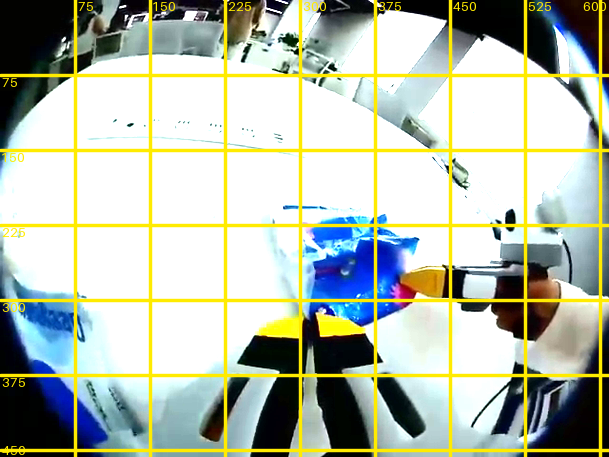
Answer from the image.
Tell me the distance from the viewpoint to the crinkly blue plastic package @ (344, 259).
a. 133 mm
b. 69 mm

a. 133 mm

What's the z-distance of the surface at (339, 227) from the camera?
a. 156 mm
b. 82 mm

a. 156 mm

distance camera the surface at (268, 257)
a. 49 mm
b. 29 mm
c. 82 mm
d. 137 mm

d. 137 mm

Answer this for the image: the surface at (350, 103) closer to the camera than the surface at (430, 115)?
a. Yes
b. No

a. Yes

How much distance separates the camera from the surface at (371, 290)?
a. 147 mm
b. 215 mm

a. 147 mm

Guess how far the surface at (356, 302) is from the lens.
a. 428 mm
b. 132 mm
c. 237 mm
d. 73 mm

b. 132 mm

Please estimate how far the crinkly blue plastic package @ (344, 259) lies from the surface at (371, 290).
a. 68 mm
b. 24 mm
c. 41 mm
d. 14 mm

c. 41 mm

